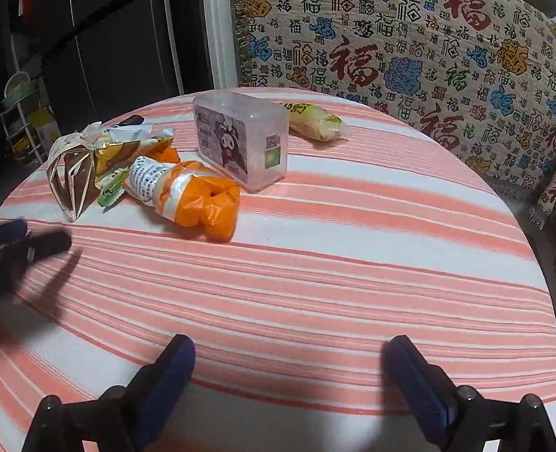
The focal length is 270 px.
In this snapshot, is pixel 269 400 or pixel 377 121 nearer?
pixel 269 400

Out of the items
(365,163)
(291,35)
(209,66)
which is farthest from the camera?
(209,66)

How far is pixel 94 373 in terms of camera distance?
0.098 meters

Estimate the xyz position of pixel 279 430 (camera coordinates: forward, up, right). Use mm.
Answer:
(83, -80, 0)

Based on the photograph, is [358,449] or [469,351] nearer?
[358,449]

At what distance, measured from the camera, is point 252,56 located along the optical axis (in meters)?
0.589

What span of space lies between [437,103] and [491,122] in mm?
154

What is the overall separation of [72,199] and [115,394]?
7.17 inches

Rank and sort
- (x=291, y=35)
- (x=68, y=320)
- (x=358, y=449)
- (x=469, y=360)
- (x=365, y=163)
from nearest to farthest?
(x=358, y=449) → (x=469, y=360) → (x=68, y=320) → (x=365, y=163) → (x=291, y=35)

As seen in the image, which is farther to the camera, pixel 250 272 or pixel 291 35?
pixel 291 35

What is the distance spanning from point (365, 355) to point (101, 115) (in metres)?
1.142

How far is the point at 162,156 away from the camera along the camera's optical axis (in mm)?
195

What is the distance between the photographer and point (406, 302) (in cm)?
12.2

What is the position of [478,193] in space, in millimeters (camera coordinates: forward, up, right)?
(193, 37, 182)

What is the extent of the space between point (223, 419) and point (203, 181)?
0.120 metres

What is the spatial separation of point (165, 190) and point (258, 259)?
65mm

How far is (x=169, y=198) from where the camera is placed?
0.447 feet

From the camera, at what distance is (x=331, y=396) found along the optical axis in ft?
0.304

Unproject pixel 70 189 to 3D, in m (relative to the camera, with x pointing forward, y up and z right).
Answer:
(0.168, 0.037, -0.169)

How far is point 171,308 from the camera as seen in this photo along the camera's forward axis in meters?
0.126

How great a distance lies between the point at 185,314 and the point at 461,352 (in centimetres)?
14.3

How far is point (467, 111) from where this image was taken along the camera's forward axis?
19.27 inches

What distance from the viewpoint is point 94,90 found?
741 mm
